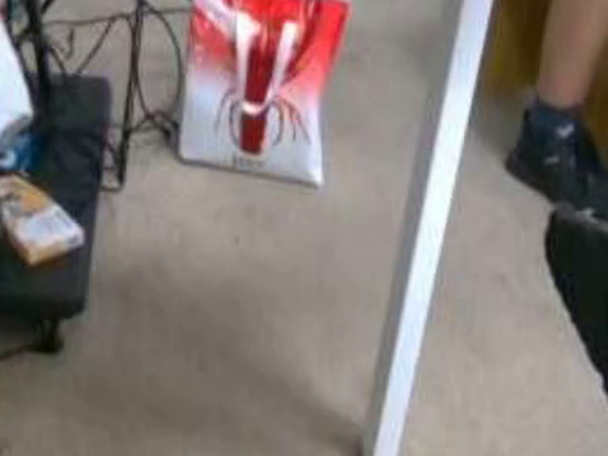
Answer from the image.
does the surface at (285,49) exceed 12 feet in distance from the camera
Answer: No
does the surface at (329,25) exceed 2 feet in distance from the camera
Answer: Yes
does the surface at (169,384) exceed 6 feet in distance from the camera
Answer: No
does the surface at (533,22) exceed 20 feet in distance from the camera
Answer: No
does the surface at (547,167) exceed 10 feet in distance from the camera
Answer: No
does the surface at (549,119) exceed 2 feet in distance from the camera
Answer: Yes
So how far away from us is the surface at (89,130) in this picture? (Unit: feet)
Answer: 4.5 feet
